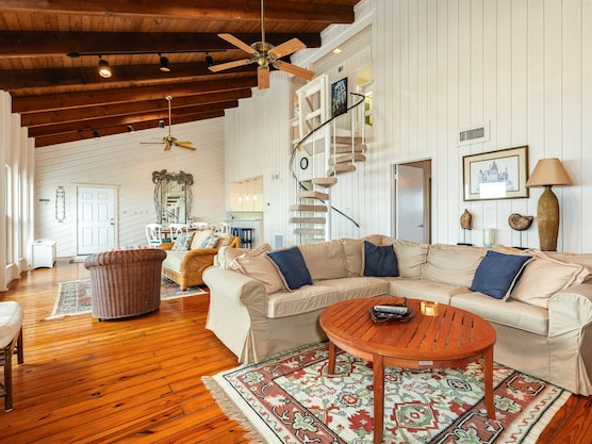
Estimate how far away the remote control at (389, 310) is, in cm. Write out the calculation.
Edges: (373, 308), (409, 311)
Actual span across the line of sight ≈ 25.0 cm
Apparent span = √((409 - 373)² + (311 - 308)²) = 36 px
Focal length ≈ 310 px
Depth = focal length × actual span / apparent span = 310 × 25.0 / 36 = 215.3 cm
